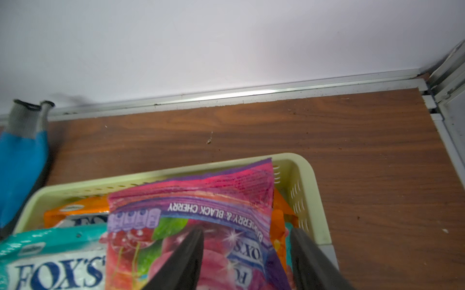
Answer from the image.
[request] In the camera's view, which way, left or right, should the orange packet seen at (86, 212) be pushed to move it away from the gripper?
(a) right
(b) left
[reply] b
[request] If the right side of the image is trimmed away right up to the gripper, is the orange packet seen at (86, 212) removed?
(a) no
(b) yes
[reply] a
